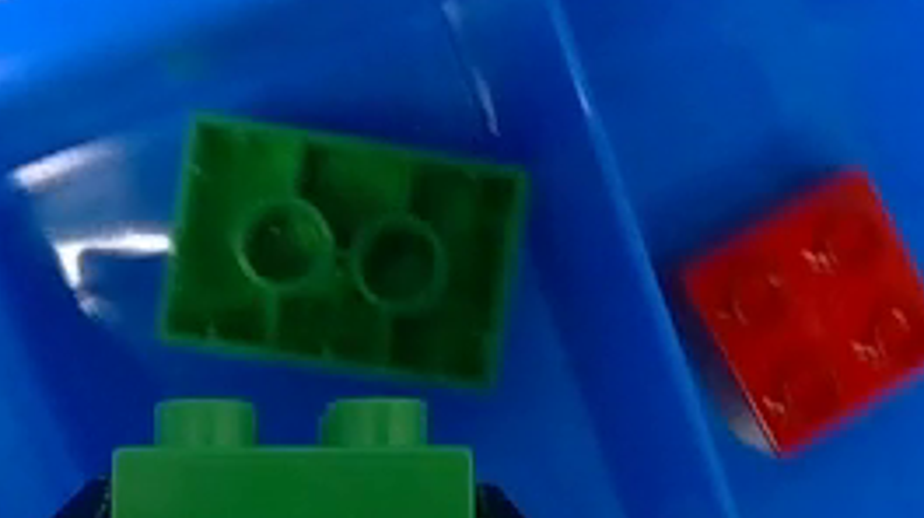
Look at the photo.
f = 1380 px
- the green lego at [320, 246] maximum length: 1.9 inches
- the red lego at [820, 313] width (real): 1.3 inches
- the green lego at [320, 246] span across: 1.2 inches
